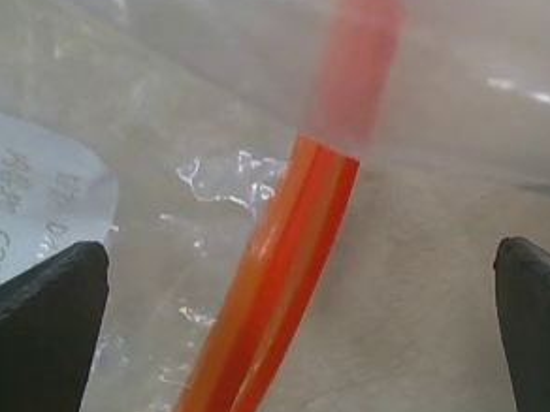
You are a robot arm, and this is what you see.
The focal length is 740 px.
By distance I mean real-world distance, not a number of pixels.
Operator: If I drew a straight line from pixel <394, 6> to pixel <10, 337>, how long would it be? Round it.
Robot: About 12 centimeters.
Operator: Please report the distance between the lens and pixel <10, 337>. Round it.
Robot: About 11 centimeters.
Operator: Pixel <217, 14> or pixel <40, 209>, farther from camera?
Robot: Pixel <217, 14>.
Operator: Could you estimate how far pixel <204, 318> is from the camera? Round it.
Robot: About 20 centimeters.
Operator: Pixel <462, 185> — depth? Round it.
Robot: About 18 centimeters.
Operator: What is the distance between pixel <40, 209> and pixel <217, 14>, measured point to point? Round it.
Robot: About 7 centimeters.
